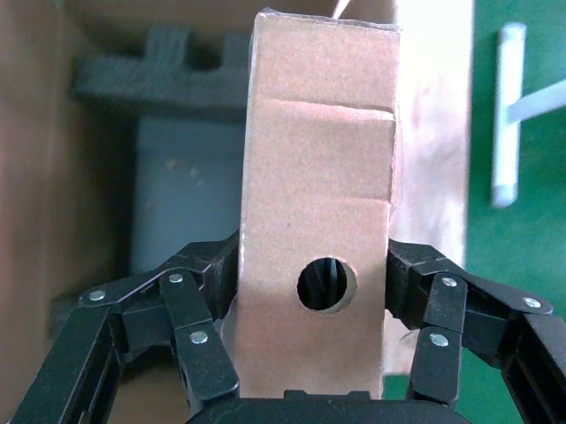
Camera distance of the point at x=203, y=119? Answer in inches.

About 18.5 inches from the camera.

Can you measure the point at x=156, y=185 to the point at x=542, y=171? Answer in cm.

About 103.0 centimetres apart.

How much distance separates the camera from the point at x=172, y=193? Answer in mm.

Its depth is about 521 millimetres.

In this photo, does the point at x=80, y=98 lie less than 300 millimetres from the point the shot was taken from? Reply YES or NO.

NO

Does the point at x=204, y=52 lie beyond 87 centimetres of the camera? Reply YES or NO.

NO

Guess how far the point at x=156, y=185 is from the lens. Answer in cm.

Around 51.8 centimetres.

